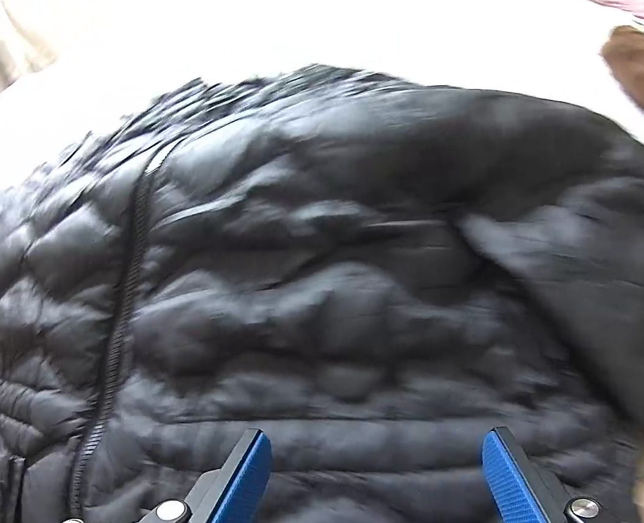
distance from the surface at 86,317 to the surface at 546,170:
0.33 metres.
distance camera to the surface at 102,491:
0.16 metres.
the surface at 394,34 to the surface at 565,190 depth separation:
0.26 metres.
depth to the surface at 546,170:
0.22 metres.
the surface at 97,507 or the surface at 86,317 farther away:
The surface at 86,317.
